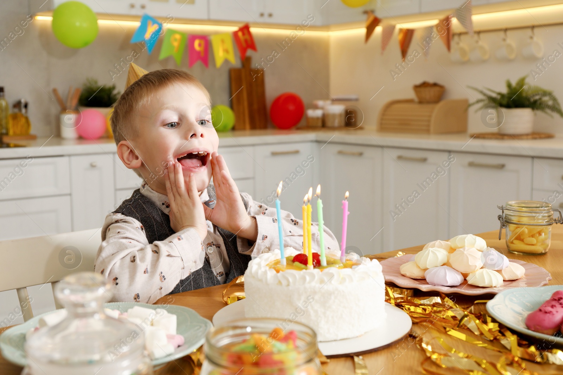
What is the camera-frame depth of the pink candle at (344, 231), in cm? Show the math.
Edge pixels: (346, 191), (344, 262)
True size across the view ≈ 9.3 cm
Size in pixels = √((346 - 344)² + (262 - 191)²) = 71 px
Focal length ≈ 560 px
Distance from the camera = focal length · true size / size in pixels = 560 · 9.3 / 71 = 73.4 cm
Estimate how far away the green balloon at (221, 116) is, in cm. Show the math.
Edge pixels: (223, 104), (223, 131)
True size across the view ≈ 15.9 cm
Size in pixels = 131 - 104 = 27 px
Distance from the camera = focal length · true size / size in pixels = 560 · 15.9 / 27 = 329.8 cm
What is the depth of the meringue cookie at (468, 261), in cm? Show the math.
Edge pixels: (449, 261), (481, 261)
True size across the view ≈ 5.1 cm
Size in pixels = 481 - 449 = 32 px
Distance from the camera = focal length · true size / size in pixels = 560 · 5.1 / 32 = 89.2 cm
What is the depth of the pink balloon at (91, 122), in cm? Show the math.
Edge pixels: (91, 108), (91, 139)
True size across the view ≈ 15.3 cm
Size in pixels = 139 - 108 = 31 px
Distance from the camera = focal length · true size / size in pixels = 560 · 15.3 / 31 = 276.4 cm
